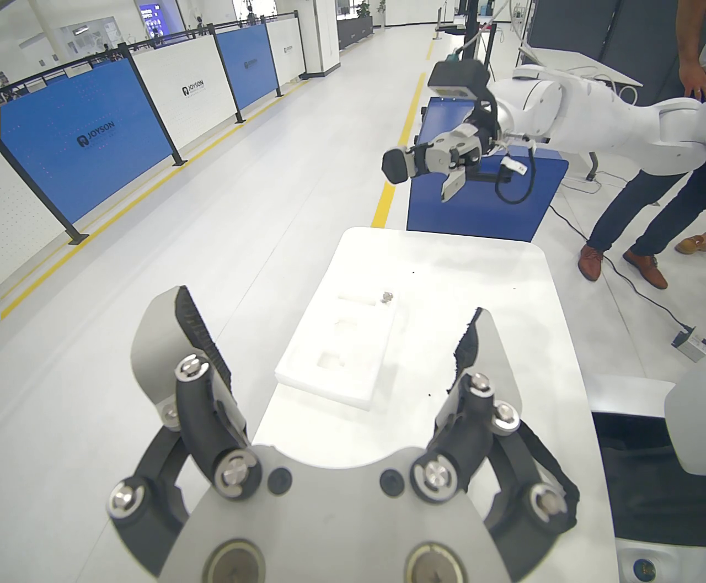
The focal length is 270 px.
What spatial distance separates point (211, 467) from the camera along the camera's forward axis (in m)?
0.063

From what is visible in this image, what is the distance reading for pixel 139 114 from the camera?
8.244ft

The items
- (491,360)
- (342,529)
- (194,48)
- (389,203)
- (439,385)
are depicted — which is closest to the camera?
(342,529)

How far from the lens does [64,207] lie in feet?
6.805

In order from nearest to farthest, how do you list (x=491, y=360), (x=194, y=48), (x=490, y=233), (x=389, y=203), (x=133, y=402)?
(x=491, y=360) → (x=490, y=233) → (x=133, y=402) → (x=389, y=203) → (x=194, y=48)

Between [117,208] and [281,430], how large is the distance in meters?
3.113

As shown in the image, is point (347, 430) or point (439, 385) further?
point (439, 385)

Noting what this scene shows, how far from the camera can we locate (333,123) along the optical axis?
3.384 meters

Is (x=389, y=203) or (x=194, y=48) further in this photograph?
(x=194, y=48)

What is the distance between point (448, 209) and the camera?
33.14 inches

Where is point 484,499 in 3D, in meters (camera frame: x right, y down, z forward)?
(0.228, 0.315, 0.389)

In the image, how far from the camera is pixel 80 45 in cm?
284.0

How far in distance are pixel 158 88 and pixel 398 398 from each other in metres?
3.813

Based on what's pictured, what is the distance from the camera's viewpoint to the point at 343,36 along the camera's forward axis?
19.635 feet

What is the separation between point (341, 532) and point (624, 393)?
1095 millimetres

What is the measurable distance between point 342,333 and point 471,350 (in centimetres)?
49.7

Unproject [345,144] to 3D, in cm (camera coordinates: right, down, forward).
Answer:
(8.3, -168.2, 289.6)

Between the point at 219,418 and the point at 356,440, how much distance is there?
18.11 inches

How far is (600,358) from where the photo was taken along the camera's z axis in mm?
1137

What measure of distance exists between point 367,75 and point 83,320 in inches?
234.08

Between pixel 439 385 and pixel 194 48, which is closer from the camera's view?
pixel 439 385

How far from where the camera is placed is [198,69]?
3.057m

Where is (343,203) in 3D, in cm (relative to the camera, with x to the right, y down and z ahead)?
(4.7, -74.8, 212.1)
